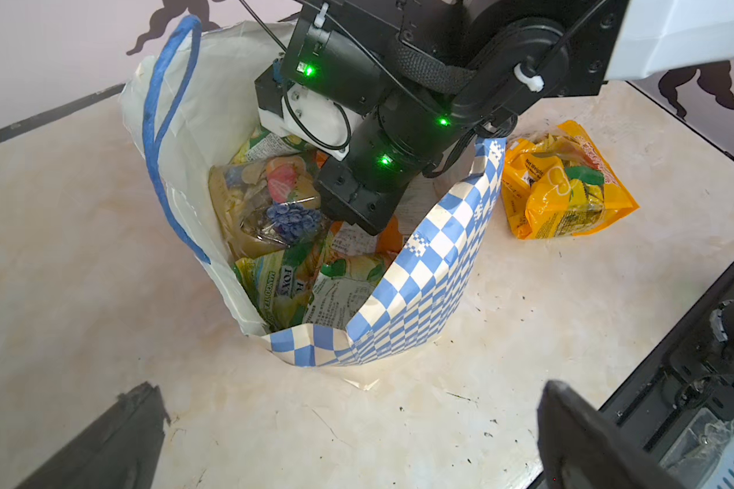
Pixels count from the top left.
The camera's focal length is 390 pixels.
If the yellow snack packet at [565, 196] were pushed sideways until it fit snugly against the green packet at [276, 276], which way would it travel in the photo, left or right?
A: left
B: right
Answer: A
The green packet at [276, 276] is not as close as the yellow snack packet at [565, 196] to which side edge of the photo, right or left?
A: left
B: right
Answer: B
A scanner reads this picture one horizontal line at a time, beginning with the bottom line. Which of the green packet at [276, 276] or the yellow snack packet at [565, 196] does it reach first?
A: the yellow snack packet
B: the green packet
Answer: B
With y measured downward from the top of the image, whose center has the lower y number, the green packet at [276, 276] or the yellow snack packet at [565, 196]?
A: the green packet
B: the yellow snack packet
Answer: B
